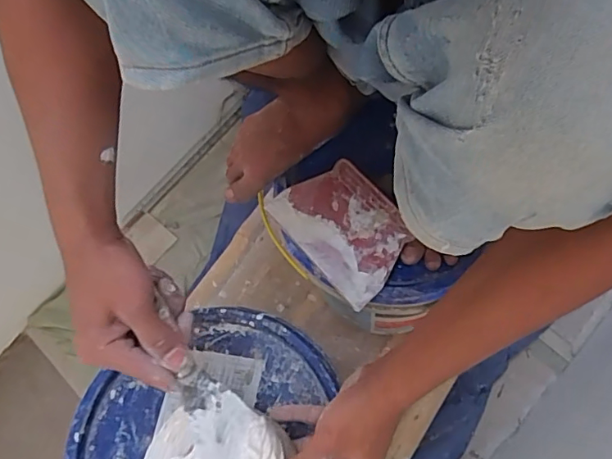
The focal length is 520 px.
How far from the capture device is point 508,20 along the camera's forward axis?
0.21m

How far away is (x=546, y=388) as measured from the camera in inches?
65.52

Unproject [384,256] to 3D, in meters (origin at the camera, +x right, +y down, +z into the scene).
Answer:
(0.092, 0.032, 0.602)

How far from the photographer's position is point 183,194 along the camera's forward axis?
6.665ft

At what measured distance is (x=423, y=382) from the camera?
426 mm

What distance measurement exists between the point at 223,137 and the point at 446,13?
1.94m

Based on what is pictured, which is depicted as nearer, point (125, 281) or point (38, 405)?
point (125, 281)

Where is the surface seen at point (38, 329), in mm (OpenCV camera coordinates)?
(-923, 344, 1879)

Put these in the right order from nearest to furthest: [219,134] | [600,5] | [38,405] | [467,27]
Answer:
[600,5] < [467,27] < [38,405] < [219,134]

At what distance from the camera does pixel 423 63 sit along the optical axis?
0.27 meters

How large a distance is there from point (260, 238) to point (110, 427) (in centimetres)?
49.0

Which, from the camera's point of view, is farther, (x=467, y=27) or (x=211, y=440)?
(x=211, y=440)

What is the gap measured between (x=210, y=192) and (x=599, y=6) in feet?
6.35

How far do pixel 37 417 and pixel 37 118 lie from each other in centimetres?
178.2

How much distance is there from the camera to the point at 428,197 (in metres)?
0.33

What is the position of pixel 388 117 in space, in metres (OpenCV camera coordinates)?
(0.110, -0.148, 0.687)

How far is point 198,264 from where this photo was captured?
6.450ft

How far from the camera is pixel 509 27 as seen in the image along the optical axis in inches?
8.32

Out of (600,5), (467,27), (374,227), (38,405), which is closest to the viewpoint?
(600,5)

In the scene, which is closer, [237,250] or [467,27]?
[467,27]

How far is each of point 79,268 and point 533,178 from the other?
13.50 inches

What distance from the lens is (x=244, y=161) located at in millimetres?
654

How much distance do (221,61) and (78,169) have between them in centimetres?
16.5
